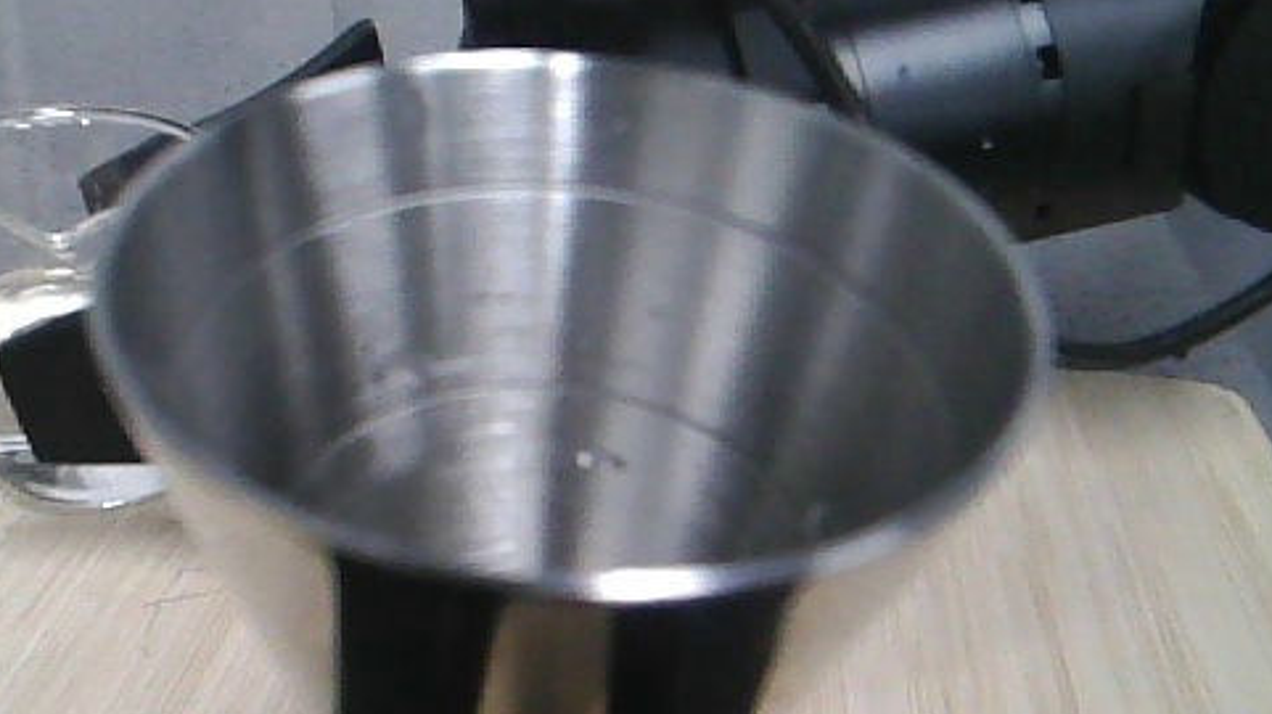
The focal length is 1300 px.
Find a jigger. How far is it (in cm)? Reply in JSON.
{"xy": [554, 382], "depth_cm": 9.3}
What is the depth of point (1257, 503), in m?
0.27
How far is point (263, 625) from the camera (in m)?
0.06
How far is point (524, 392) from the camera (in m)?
0.09
